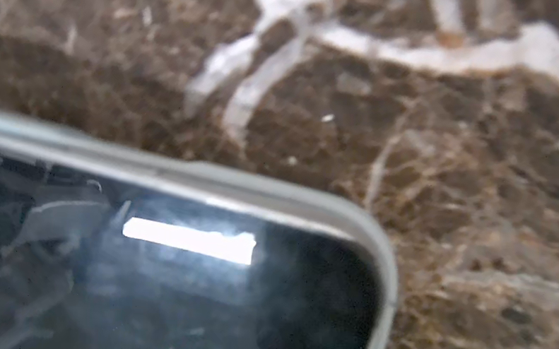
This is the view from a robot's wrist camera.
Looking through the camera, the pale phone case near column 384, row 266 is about 9.0 cm away.
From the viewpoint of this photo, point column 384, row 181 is 9.0 cm away.
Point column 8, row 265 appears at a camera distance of 9.9 cm.
